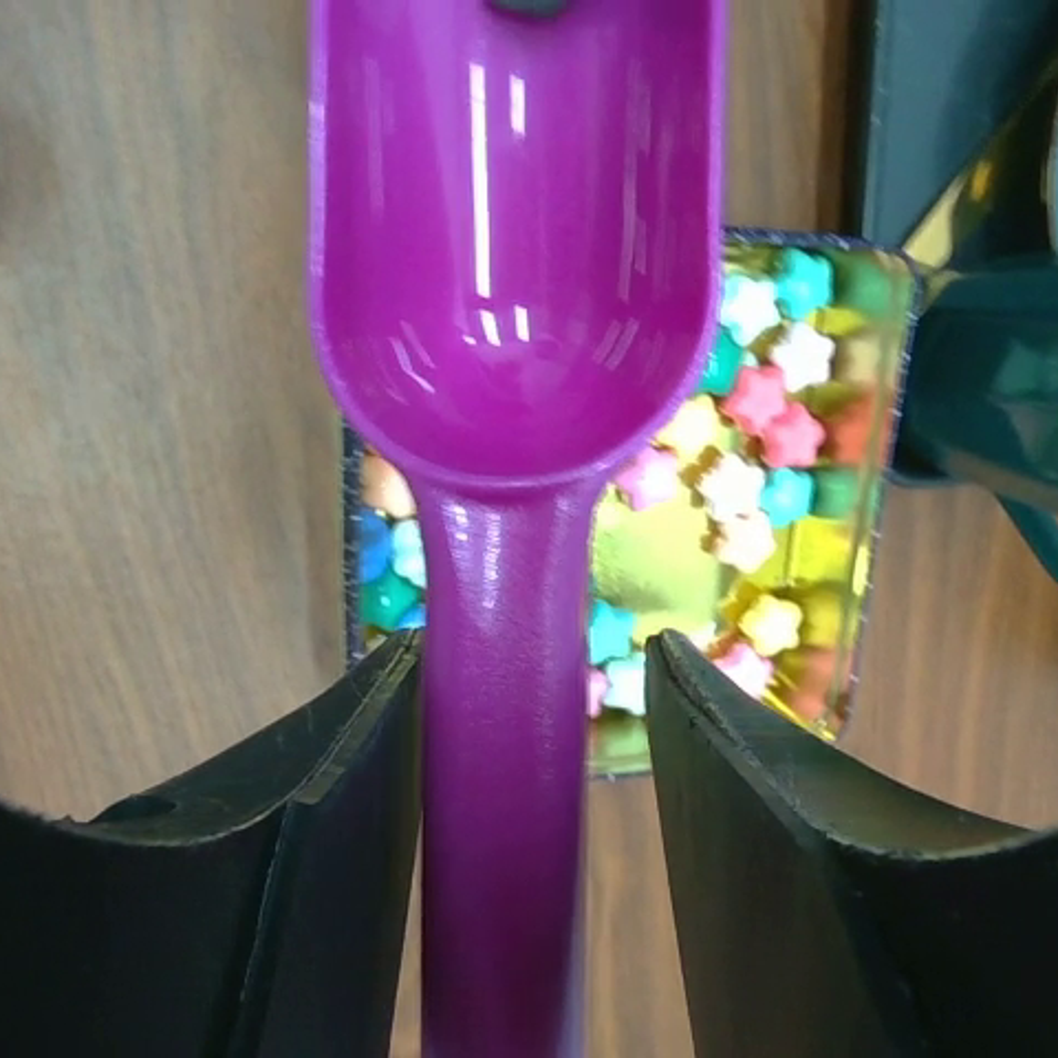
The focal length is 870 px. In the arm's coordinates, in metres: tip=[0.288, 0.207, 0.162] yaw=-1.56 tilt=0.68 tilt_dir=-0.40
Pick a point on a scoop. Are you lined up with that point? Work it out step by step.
Scoop: pixel (514, 166)
Going straight down, the gripper lands at: (536, 647)
Error right in the picture ≈ -0.001 m
Error up in the picture ≈ 0.078 m
Picture right, in the arm's axes = (cos(yaw), sin(yaw)) = (cos(-1.56), sin(-1.56)) = (0.011, -1.000)
Picture up, in the arm's axes = (-sin(yaw), cos(yaw)) = (1.000, 0.011)
Move = error right × picture right + error up × picture up = -0.001 × (0.011, -1.000) + 0.078 × (1.000, 0.011) = (0.078, 0.002) m
Target = tip + move = (0.288, 0.207) + (0.078, 0.002) = (0.366, 0.209) m
Length of the move = √(0.078² + 0.002²) = 0.078 m
Lined up (within 0.02 m)? 0.078 ≥ 0.02, so no
